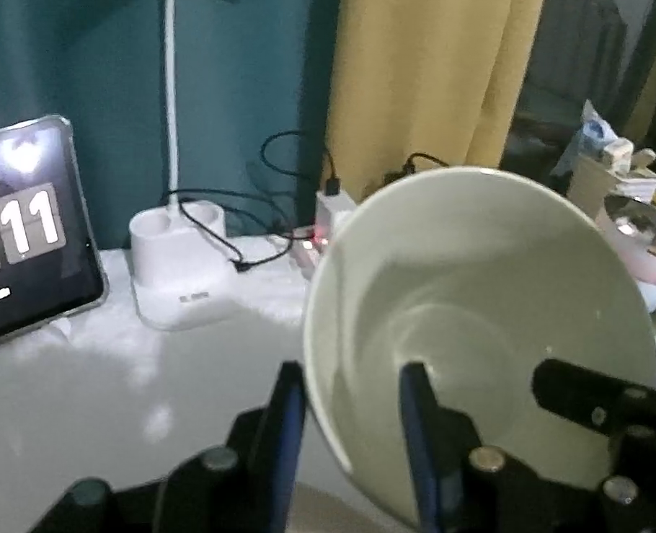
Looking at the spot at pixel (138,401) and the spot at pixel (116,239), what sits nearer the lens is the spot at pixel (138,401).
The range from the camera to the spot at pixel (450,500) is 0.070 metres.
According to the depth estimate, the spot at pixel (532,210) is 0.149 metres from the camera.
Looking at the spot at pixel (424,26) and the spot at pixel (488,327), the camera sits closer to the spot at pixel (488,327).
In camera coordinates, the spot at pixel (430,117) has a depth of 0.437 metres.
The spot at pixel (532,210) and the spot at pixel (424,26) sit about 0.296 metres from each other.
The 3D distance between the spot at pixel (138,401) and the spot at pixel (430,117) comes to 0.384 metres.
